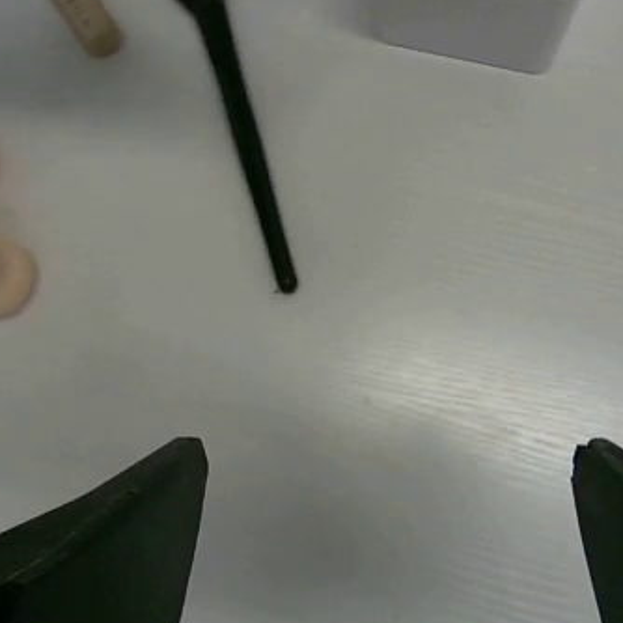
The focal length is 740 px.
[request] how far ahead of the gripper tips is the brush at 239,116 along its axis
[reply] Estimated 24.0 centimetres.
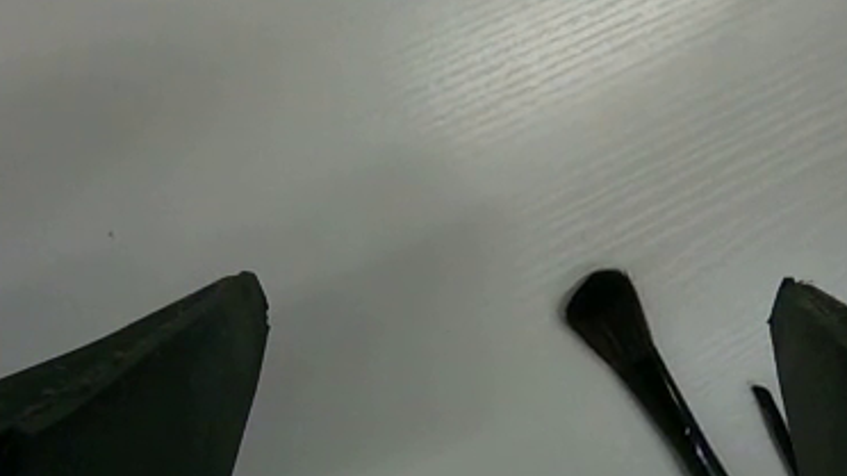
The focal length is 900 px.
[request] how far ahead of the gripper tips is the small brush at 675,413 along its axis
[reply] Estimated 5.4 centimetres.
